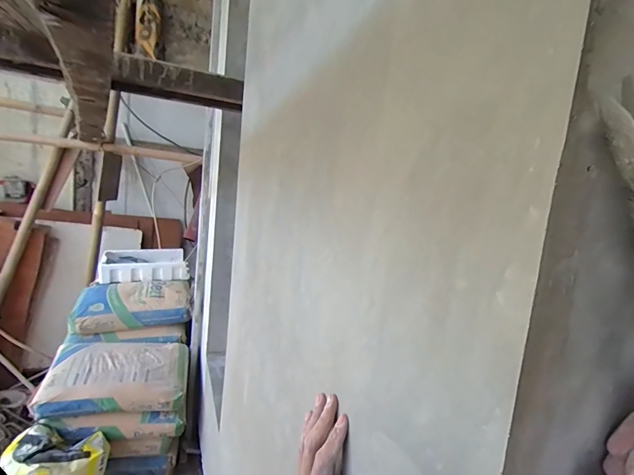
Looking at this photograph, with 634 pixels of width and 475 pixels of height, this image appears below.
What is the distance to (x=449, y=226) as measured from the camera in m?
0.24

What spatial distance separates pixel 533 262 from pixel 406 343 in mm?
125

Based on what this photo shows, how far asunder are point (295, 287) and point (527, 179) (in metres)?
0.39

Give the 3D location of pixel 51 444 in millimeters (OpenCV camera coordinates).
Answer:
(-989, 774, 1303)

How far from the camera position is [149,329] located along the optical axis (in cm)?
178.8

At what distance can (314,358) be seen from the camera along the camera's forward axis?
45.4cm

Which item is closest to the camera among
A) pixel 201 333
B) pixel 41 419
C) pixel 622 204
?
pixel 622 204

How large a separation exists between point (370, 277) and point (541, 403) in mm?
165

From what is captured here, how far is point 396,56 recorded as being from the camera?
31.1cm

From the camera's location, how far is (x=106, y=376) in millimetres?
1484

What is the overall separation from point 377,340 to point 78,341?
183.1 cm

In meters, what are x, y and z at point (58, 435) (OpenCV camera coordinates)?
(-0.997, 0.762, 1.346)

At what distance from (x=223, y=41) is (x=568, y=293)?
1735mm

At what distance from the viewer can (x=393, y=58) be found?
1.033 ft

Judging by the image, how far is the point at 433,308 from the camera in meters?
0.25

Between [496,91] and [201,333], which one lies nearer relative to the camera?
[496,91]

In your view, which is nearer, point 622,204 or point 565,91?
point 565,91

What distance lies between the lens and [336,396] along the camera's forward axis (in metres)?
0.39

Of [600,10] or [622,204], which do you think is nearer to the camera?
[600,10]

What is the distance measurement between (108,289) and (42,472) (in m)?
0.84

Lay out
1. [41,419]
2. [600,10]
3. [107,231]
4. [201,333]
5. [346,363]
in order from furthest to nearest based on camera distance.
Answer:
[107,231] → [201,333] → [41,419] → [346,363] → [600,10]

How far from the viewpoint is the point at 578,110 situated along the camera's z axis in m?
0.17

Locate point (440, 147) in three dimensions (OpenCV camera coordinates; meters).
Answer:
(0.089, -0.065, 0.253)
